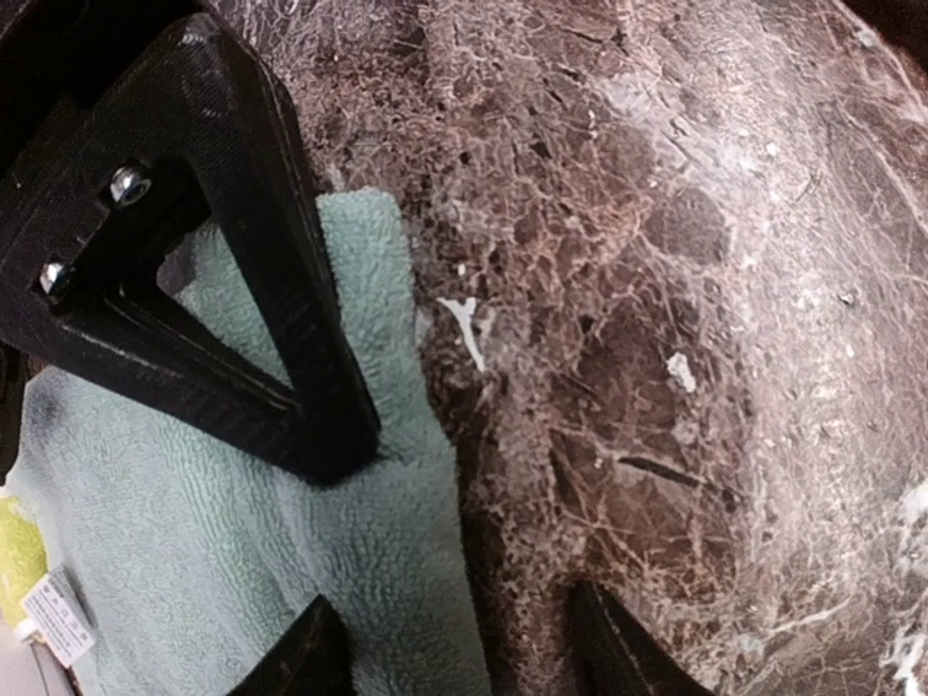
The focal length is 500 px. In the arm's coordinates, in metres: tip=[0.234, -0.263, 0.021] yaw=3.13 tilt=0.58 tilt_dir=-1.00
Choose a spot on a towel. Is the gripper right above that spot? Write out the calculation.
Towel: pixel (195, 550)
Where the gripper would land: (463, 613)
Error right in the picture ~ -0.071 m
Error up in the picture ~ 0.004 m
Picture right, in the arm's axes = (cos(yaw), sin(yaw)) = (cos(3.13), sin(3.13)) = (-1.000, 0.012)
Picture up, in the arm's axes = (-sin(yaw), cos(yaw)) = (-0.012, -1.000)
Move = error right * picture right + error up * picture up = -0.071 * (-1.000, 0.012) + 0.004 * (-0.012, -1.000) = (0.071, -0.005) m
Goal = tip + move = (0.234, -0.263) + (0.071, -0.005) = (0.305, -0.268) m
Length of the move = sqrt(0.071**2 + (-0.005)**2) = 0.071 m
Lined up (within 0.02 m)? 0.071 >= 0.02, so no
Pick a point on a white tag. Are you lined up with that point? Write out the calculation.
White tag: pixel (50, 602)
Where the gripper would land: (463, 613)
Error right in the picture ~ -0.148 m
Error up in the picture ~ -0.032 m (as if seen from straight overhead; perspective puts the point's pixel above the landing spot)
Picture right, in the arm's axes = (cos(yaw), sin(yaw)) = (cos(3.13), sin(3.13)) = (-1.000, 0.012)
Picture up, in the arm's axes = (-sin(yaw), cos(yaw)) = (-0.012, -1.000)
Move = error right * picture right + error up * picture up = -0.148 * (-1.000, 0.012) + (-0.032) * (-0.012, -1.000) = (0.148, 0.030) m
Goal = tip + move = (0.234, -0.263) + (0.148, 0.030) = (0.382, -0.233) m
Length of the move = sqrt(0.148**2 + 0.030**2) = 0.151 m
Lined up (within 0.02 m)? 0.151 >= 0.02, so no
